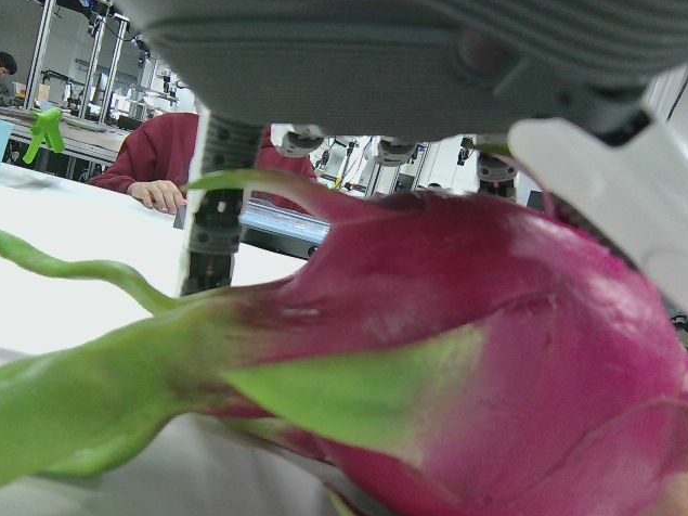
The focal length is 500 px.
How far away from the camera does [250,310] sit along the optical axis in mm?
117

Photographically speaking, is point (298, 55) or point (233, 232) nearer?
point (298, 55)

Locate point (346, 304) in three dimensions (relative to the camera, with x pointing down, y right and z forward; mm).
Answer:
(11, 1, 119)

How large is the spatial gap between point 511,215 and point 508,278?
1.9 cm

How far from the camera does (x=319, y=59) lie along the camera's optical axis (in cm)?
8.1

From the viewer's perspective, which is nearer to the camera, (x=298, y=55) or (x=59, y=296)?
(x=298, y=55)

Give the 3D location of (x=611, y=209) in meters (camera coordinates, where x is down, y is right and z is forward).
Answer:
(-0.008, 0.046, 0.086)

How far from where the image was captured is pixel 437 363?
10.6 centimetres

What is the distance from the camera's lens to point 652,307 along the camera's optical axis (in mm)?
118

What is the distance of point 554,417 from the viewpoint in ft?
0.360

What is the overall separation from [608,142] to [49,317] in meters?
0.222

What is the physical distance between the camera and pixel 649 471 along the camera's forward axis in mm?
115

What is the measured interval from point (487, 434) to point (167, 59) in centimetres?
9.7

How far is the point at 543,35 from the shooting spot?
6.7 cm

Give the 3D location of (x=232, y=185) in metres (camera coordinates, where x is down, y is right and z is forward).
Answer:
(-0.019, -0.029, 0.129)

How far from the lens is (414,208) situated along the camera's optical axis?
12.5 cm

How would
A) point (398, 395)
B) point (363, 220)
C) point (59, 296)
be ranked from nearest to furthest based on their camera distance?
point (398, 395) → point (363, 220) → point (59, 296)

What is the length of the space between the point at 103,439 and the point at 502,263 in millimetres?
95

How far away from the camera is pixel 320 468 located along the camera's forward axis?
6.43 inches

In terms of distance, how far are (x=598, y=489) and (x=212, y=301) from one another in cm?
9.8

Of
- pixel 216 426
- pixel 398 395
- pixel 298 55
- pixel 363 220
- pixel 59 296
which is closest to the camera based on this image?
pixel 298 55

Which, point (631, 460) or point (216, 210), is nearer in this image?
point (631, 460)
